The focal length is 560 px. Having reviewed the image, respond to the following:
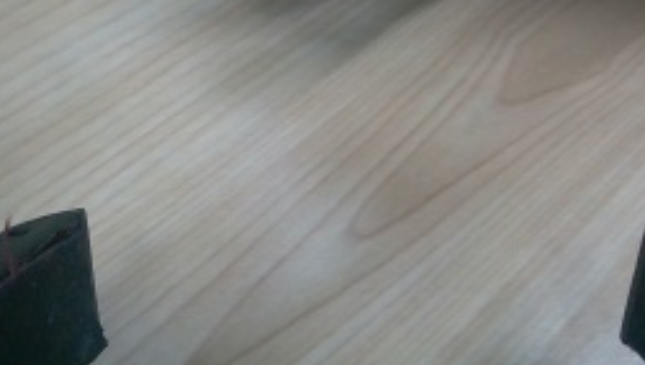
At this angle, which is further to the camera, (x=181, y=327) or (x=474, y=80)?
(x=474, y=80)

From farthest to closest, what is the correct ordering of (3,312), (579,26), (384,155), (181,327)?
(579,26) → (384,155) → (181,327) → (3,312)

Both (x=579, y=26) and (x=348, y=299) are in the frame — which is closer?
(x=348, y=299)

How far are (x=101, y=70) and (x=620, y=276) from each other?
0.146 m

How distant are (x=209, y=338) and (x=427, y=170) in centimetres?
6.7

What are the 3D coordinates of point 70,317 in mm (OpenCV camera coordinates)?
(-36, 19, 78)

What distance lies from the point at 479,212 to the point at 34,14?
14.6 cm

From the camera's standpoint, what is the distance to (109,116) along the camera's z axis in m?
0.152

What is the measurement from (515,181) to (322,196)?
0.160ft

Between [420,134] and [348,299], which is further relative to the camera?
[420,134]

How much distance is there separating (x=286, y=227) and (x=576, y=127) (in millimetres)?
83

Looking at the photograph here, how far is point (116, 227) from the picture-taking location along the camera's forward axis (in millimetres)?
133

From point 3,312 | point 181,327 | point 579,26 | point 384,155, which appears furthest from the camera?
point 579,26

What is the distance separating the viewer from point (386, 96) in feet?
0.514

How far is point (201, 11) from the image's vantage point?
175mm

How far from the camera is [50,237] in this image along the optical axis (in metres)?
0.075

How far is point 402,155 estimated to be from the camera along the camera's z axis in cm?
14.6

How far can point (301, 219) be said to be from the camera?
135mm

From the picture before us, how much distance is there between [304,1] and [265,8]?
0.041 feet

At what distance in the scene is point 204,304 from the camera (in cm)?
12.3

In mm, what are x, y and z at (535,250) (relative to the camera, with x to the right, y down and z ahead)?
(50, 16, 131)

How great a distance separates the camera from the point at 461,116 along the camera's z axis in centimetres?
15.3

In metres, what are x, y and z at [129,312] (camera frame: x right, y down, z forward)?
(-0.043, 0.029, 0.121)
